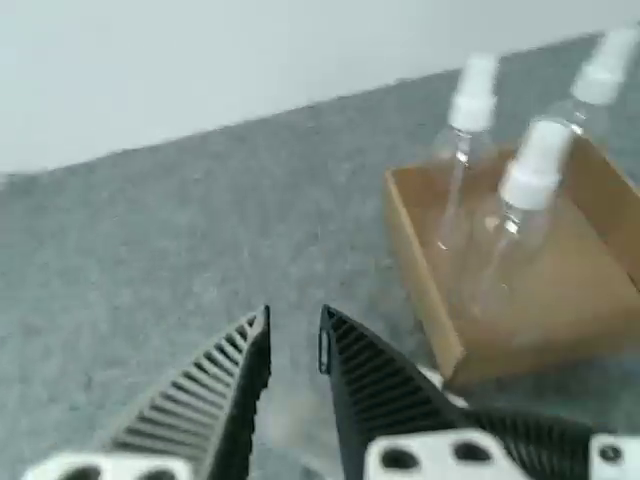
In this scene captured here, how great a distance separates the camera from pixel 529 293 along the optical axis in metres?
0.337

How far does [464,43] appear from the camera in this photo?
519 mm

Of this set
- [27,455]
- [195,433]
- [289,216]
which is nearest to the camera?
[195,433]

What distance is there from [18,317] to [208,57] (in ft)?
0.978

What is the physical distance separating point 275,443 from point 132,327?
0.150 metres

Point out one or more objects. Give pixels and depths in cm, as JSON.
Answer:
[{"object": "box", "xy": [425, 301], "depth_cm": 30.4}]

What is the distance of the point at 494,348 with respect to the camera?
0.276 meters

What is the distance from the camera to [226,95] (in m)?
0.497

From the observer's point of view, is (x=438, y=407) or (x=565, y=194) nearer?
(x=438, y=407)

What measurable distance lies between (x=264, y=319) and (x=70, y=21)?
0.414 meters

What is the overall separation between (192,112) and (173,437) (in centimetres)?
47.3

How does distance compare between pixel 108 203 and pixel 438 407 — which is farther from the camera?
pixel 108 203

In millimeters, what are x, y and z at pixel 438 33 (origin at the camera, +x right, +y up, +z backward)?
(132, 234, -502)

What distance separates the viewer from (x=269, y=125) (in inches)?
18.72

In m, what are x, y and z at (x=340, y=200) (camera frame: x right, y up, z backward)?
(0.020, 0.041, -0.411)

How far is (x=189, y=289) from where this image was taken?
0.368 meters

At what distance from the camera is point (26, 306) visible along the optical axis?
38.0cm

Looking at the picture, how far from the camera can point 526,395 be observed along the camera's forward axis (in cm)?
28.5
